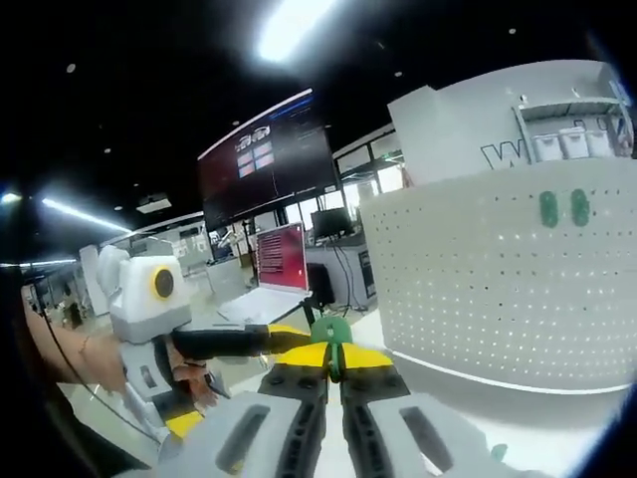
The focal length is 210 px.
The surface at x=320, y=219 has a depth from the camera of 3.06 meters.
In this photo, of the surface at x=508, y=268 and the surface at x=392, y=124, the more distant one is the surface at x=392, y=124.
The estimated depth of the surface at x=194, y=246 from the camera is 4.96 meters.
